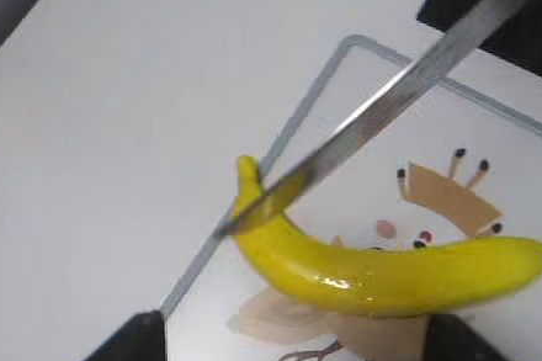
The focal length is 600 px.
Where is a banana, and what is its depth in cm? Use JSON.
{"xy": [378, 283], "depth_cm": 31.4}
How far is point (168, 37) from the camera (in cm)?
41.3
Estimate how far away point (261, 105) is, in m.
0.393
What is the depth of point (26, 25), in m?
0.424
